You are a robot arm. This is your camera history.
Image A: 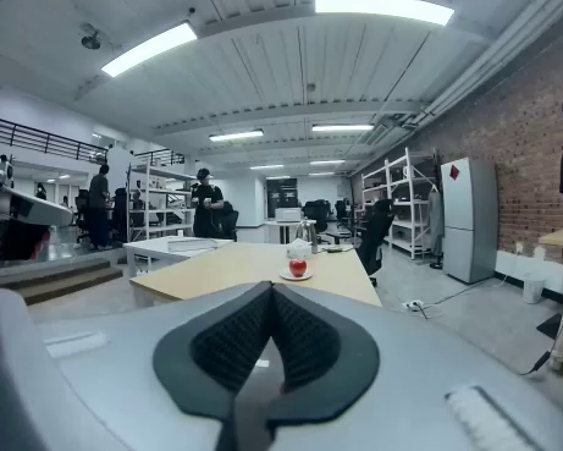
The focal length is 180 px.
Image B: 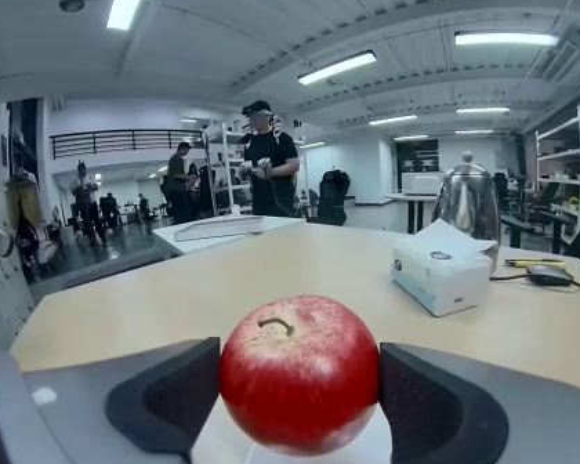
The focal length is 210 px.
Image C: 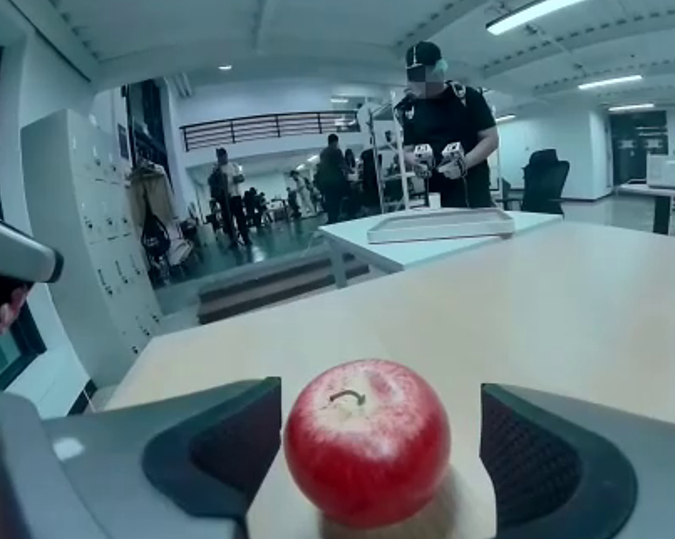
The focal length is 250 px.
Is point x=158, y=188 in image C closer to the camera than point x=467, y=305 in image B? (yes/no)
no
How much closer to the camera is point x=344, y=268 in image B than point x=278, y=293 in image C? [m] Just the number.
1.97
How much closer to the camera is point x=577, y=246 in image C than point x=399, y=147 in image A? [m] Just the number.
3.53
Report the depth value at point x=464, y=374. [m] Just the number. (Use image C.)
0.18
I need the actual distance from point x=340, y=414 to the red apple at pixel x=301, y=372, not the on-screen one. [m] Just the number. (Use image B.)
0.03
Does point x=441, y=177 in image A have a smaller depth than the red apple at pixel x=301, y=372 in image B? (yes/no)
no
